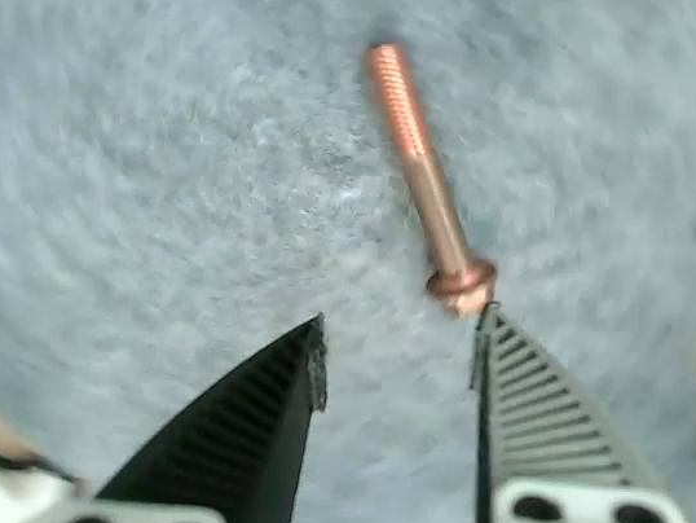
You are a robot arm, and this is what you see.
Which has the lower depth value, the spot at (449, 422) or the spot at (586, 148)? Answer: The spot at (586, 148)
Which has the lower depth value, the spot at (47, 442) or the spot at (114, 180)? Answer: The spot at (114, 180)
Which has the lower depth value, the spot at (431, 299) or the spot at (86, 357)? Answer: The spot at (431, 299)
Give the depth of the spot at (449, 378) relative to the camera. In cm, please. Answer: About 18.7 cm
